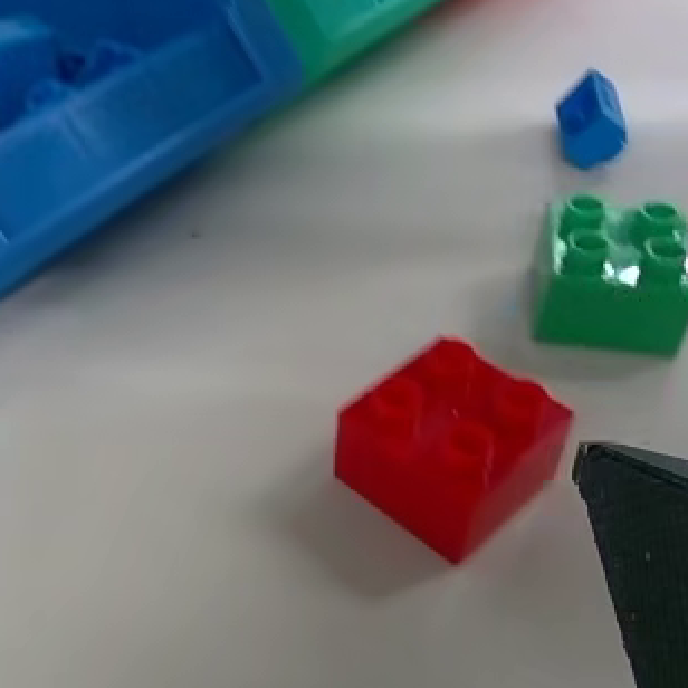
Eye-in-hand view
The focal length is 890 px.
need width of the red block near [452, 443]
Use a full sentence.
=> The width of the red block near [452, 443] is 0.038m.
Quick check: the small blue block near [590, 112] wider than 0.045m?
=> no
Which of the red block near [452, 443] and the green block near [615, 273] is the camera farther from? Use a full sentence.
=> Of the two, the red block near [452, 443] and the green block near [615, 273], the farther is the green block.
